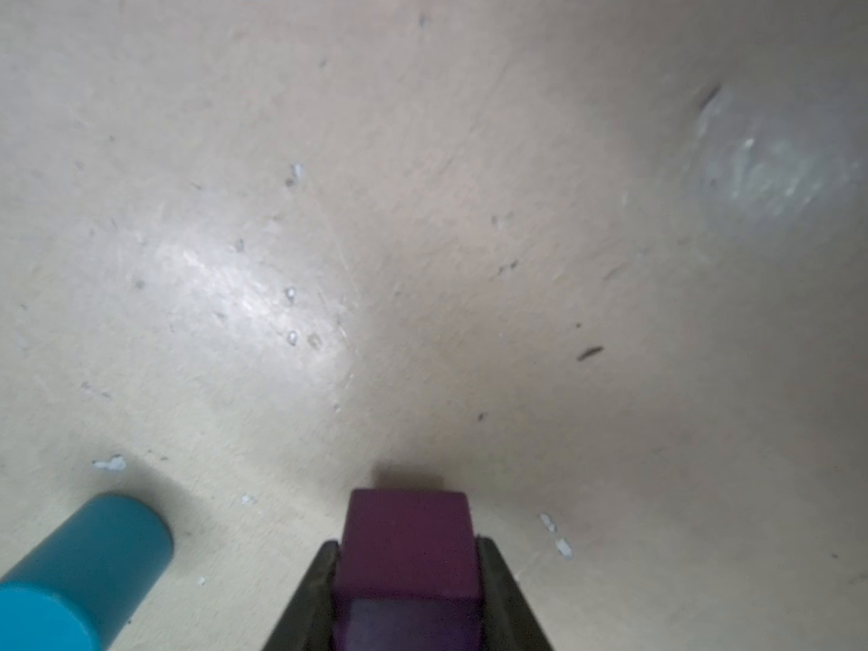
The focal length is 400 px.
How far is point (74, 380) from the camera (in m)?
0.110
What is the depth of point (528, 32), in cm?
8.1
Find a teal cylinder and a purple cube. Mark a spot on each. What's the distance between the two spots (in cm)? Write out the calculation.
Teal cylinder: at (70, 589), depth ≈ 9.5 cm
Purple cube: at (407, 637), depth ≈ 8.0 cm
Gap across the image ≈ 7.9 cm
Depth gap = 9.5 − 8.0 = 1.5 cm
Total distance = √(gap across the image² + depth gap²) = √(7.9² + 1.5²) = 8.0 cm
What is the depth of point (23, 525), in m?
0.126
